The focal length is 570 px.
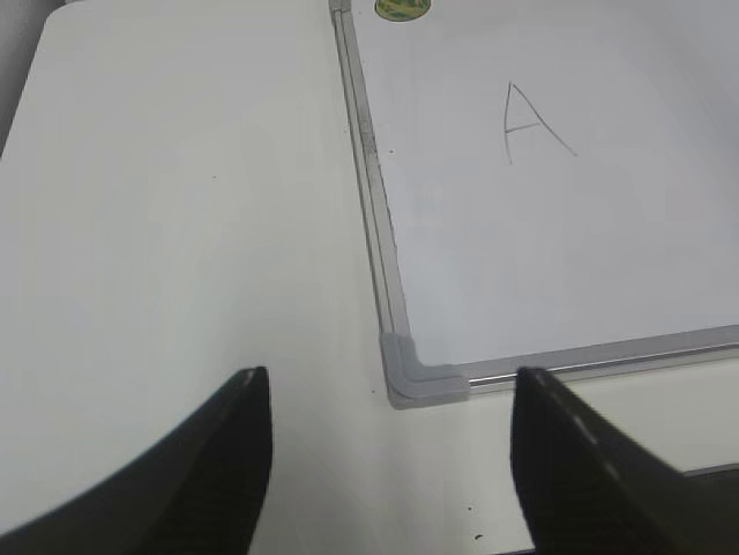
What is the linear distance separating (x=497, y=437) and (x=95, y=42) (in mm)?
538

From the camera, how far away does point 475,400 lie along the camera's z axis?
336mm

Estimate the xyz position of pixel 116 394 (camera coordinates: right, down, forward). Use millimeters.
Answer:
(-159, 85, 360)

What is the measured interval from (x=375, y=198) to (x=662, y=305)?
0.670 ft

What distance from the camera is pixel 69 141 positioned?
49.7cm

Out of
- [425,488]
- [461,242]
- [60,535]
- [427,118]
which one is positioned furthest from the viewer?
[427,118]

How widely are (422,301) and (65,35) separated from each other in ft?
1.593

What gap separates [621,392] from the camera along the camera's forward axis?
13.07 inches

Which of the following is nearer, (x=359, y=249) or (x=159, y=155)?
(x=359, y=249)

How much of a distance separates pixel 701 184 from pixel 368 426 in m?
0.287

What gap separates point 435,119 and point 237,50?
0.717 ft

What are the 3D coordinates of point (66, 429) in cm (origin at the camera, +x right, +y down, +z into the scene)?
(-18.5, 10.4, 34.9)

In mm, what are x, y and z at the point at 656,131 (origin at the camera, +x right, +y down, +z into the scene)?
(218, -97, 435)

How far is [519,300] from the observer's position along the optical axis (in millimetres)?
366

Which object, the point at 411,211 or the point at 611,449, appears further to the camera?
the point at 411,211

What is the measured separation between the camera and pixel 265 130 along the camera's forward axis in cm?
48.5

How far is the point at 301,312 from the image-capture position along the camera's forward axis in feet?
1.251

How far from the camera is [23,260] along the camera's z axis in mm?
427

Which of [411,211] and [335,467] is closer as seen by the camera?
[335,467]

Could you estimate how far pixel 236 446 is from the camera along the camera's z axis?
96 millimetres

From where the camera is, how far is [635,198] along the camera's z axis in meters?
0.402

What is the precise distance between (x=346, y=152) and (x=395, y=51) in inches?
4.85

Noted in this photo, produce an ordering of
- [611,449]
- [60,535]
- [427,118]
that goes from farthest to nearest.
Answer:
[427,118] → [611,449] → [60,535]
